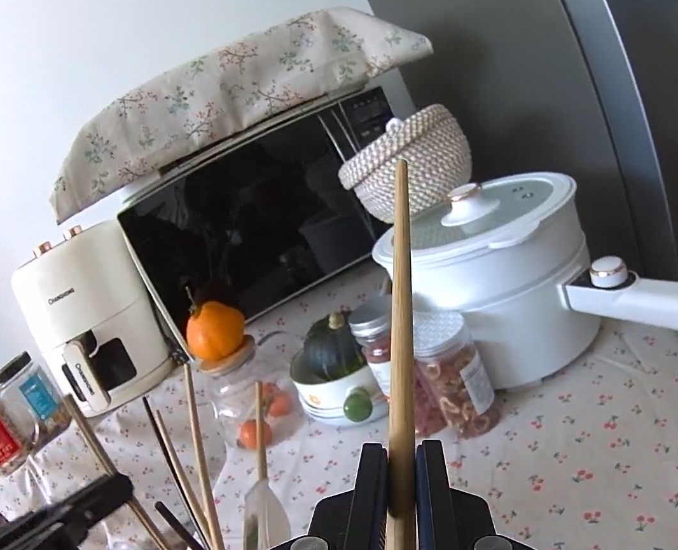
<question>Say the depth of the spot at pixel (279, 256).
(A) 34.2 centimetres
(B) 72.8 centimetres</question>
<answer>(B) 72.8 centimetres</answer>
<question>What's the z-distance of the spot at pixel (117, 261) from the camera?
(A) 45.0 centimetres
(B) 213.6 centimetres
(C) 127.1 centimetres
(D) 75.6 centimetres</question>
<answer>(D) 75.6 centimetres</answer>
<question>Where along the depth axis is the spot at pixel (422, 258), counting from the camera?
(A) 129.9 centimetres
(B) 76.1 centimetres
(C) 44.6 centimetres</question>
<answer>(C) 44.6 centimetres</answer>
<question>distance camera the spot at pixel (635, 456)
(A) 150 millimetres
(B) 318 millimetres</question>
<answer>(B) 318 millimetres</answer>
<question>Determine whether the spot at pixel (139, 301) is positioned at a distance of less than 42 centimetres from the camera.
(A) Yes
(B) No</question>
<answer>(B) No</answer>
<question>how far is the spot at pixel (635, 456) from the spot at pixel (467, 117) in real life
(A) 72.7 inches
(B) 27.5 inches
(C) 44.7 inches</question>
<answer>(B) 27.5 inches</answer>
